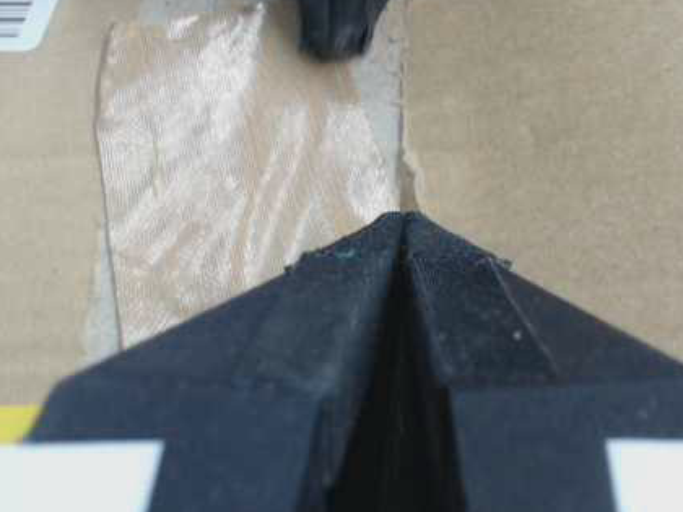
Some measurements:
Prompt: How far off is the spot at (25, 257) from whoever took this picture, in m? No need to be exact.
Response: The spot at (25, 257) sits about 0.15 m away.

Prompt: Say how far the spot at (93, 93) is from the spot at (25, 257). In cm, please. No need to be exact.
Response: The distance is about 3 cm.

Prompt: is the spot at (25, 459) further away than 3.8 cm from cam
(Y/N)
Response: Y

